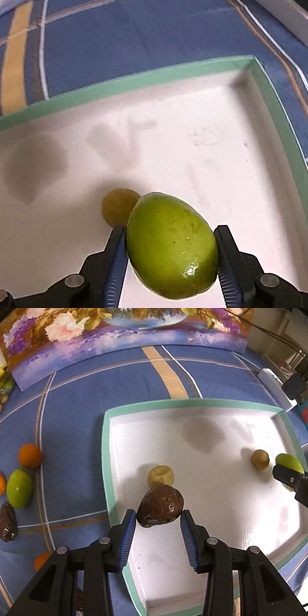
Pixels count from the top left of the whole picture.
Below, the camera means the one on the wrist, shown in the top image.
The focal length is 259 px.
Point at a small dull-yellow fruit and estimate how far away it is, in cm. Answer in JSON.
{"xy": [117, 211], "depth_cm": 14.3}
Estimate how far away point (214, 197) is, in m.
0.16
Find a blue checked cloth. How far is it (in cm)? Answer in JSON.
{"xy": [127, 15], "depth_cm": 21.5}
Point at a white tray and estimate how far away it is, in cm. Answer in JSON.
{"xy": [274, 111], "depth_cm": 15.4}
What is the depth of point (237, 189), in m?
0.16
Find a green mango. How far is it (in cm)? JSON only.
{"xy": [172, 245], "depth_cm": 9.2}
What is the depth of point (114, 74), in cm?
19.0
